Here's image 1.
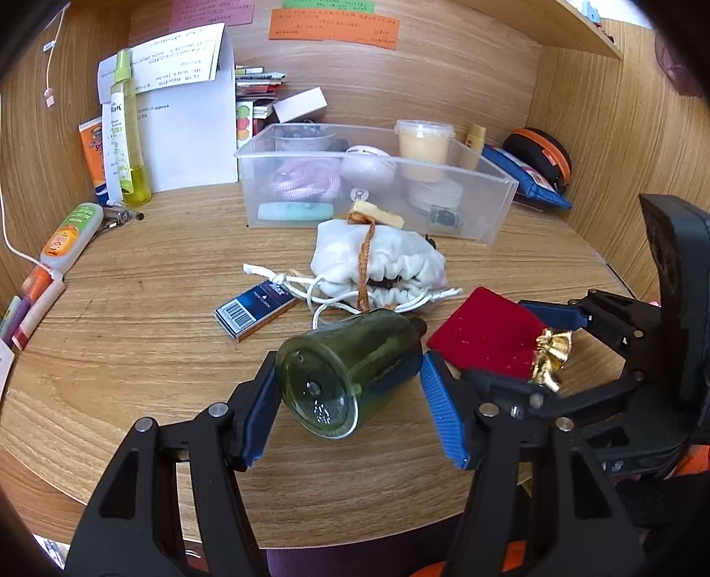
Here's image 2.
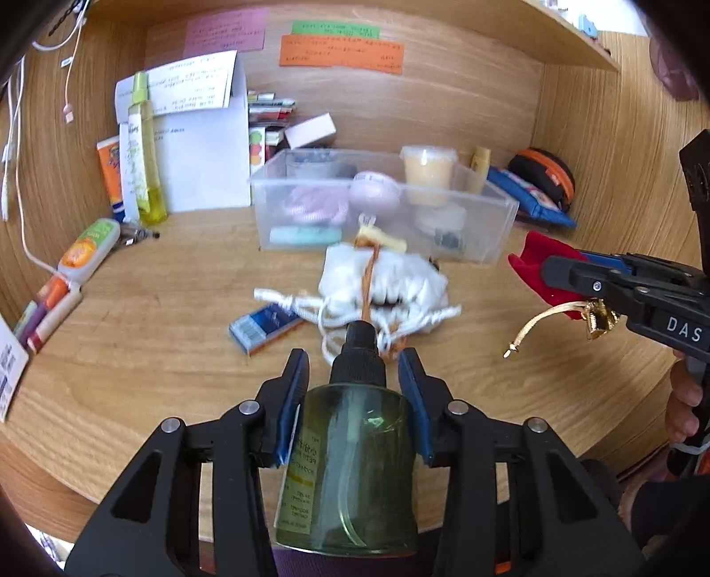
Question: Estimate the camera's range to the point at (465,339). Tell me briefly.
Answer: Close to 18.8 cm.

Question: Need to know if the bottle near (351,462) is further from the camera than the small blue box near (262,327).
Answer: no

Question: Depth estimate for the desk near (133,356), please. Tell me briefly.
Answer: Close to 14.0 cm.

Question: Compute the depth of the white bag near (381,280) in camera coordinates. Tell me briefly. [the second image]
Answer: Depth: 16.2 cm.

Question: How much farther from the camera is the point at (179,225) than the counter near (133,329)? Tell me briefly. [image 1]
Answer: About 9.5 cm further away.

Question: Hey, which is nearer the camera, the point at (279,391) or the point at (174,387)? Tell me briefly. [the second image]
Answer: The point at (279,391), I think.

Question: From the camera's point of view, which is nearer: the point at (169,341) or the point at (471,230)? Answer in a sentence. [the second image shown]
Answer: The point at (169,341) is closest.

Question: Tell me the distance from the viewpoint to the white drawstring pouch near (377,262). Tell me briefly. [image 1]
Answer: Maybe 14.8 cm.

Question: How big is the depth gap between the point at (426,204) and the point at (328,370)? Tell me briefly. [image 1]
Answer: Roughly 15.0 cm.

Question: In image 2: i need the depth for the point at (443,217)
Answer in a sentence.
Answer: The depth is 24.1 cm.

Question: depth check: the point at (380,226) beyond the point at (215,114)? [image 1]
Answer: no

